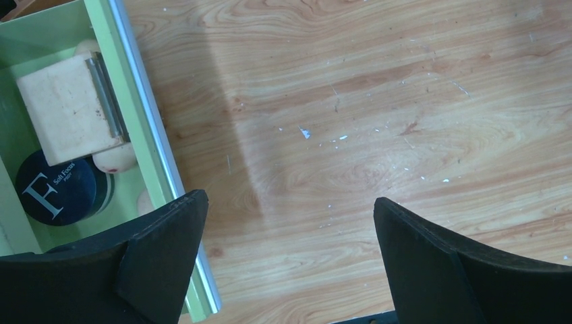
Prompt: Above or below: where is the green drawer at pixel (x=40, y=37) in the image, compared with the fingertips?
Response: above

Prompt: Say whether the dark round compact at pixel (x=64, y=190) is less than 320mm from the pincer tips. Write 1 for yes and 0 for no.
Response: 1

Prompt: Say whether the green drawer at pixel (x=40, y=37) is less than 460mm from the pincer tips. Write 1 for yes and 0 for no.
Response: 1

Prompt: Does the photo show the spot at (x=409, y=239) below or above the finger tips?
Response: below

